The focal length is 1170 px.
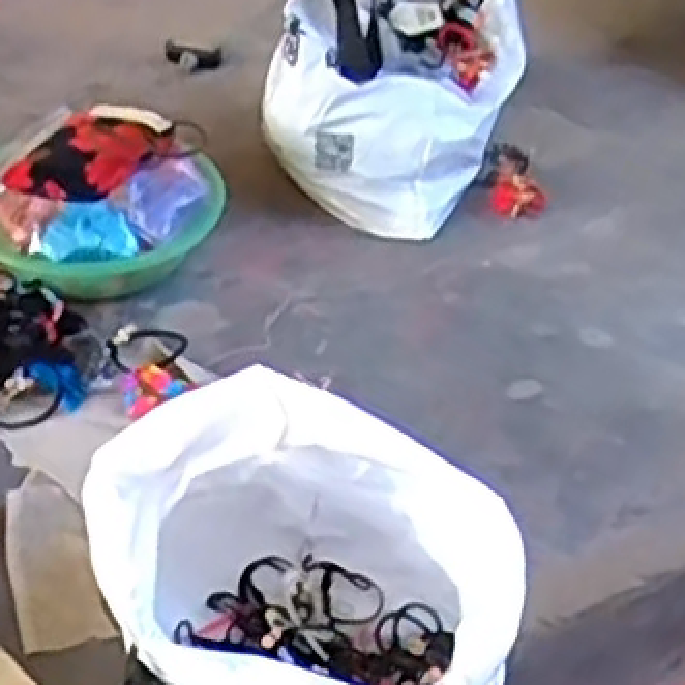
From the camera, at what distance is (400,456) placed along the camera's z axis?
2.508ft

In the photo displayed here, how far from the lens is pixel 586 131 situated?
1388 millimetres

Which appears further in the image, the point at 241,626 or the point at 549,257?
the point at 549,257

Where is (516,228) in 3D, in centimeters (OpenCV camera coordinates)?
(18.0, -11.7, 122.7)

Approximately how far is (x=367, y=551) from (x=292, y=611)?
0.084 meters

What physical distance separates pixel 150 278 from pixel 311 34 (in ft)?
0.982

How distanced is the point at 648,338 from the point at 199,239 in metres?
0.434

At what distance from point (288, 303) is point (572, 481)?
0.312 m

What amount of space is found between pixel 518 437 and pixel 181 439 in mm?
345

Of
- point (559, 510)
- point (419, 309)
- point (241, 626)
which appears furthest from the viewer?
point (419, 309)

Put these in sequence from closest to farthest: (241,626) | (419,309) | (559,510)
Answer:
(241,626), (559,510), (419,309)

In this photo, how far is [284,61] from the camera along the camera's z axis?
46.43 inches

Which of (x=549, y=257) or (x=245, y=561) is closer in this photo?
(x=245, y=561)

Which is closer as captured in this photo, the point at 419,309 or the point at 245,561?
the point at 245,561

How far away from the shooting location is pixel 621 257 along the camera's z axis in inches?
47.94

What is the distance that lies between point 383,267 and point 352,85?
18.8 cm

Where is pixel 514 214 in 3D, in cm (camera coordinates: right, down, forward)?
(17.9, -13.3, 123.3)

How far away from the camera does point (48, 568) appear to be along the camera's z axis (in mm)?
849

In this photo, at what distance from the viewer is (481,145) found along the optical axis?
48.78 inches

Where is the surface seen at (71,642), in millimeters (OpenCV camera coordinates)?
(-188, 208, 802)

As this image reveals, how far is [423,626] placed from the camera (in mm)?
814

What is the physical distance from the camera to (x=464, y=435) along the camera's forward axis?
98.6cm

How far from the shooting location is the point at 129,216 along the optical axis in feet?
3.456
